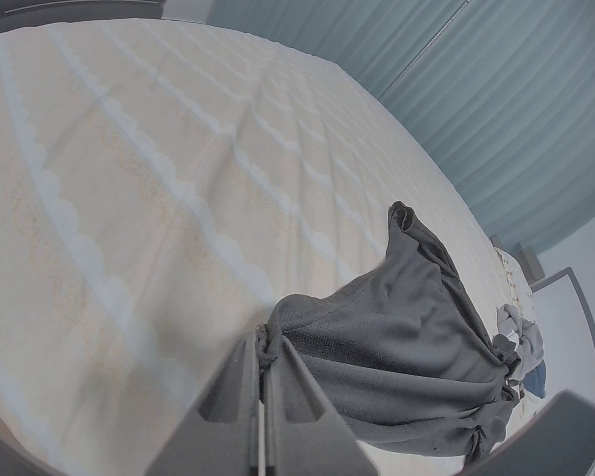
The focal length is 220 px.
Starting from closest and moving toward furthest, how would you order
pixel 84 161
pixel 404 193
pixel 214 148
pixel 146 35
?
pixel 84 161, pixel 214 148, pixel 146 35, pixel 404 193

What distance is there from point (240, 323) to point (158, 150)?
13.6 cm

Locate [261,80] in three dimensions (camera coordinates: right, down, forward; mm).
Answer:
(-50, -256, 301)

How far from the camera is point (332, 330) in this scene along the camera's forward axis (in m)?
0.155

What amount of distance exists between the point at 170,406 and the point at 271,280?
96 millimetres

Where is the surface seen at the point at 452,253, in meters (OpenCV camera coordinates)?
(0.336, 0.037, 0.434)

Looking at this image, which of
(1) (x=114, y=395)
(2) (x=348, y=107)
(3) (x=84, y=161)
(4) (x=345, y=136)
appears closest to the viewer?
(1) (x=114, y=395)

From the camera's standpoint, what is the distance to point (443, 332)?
259 millimetres

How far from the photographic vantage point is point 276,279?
0.494ft

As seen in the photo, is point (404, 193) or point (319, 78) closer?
point (404, 193)

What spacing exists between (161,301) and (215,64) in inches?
13.03

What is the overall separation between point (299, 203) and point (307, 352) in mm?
126

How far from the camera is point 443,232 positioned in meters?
0.465

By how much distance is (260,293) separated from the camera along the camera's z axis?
5.45 inches

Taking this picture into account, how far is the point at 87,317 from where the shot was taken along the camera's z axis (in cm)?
7.2

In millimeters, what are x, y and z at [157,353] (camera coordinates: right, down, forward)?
(-66, 58, 86)

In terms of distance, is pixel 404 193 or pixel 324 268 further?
pixel 404 193

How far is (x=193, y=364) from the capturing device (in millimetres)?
95

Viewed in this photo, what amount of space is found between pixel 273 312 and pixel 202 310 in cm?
4.4

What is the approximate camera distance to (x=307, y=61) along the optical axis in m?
0.616

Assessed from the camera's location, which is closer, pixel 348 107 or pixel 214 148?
pixel 214 148

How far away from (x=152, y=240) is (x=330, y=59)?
1.688 m

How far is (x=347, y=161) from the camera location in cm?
31.7
